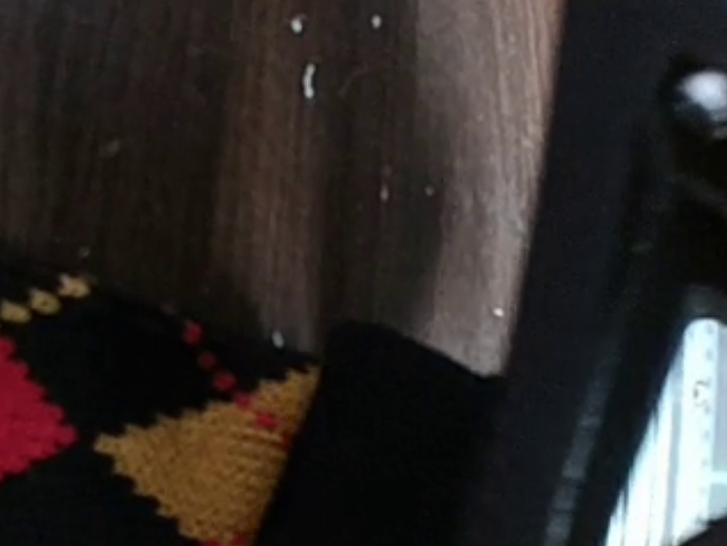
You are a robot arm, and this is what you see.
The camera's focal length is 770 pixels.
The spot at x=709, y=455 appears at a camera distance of 31 centimetres.
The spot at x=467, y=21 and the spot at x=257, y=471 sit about 11 centimetres from each other.
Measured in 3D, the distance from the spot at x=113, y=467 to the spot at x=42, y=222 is 3 centimetres.
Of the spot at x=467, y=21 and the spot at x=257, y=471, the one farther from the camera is the spot at x=467, y=21.
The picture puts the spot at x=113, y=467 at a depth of 7 centimetres.
